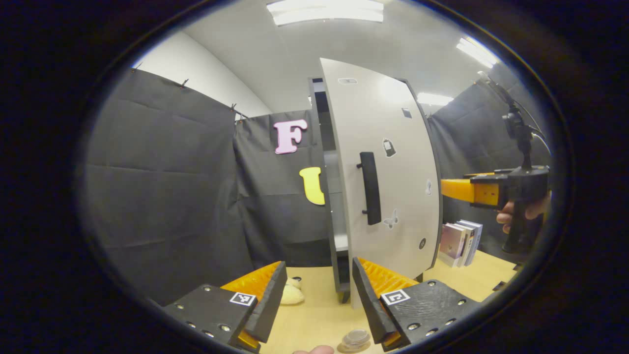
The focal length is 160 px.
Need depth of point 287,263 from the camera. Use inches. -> Maybe 38.0 inches.
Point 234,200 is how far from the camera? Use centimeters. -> It's 101.1 centimeters away.
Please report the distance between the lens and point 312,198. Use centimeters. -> 107.2 centimeters, roughly.
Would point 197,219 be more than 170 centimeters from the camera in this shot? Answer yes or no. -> No.
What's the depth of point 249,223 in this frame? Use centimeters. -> 100.5 centimeters, roughly.
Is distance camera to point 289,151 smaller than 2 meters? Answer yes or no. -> Yes.
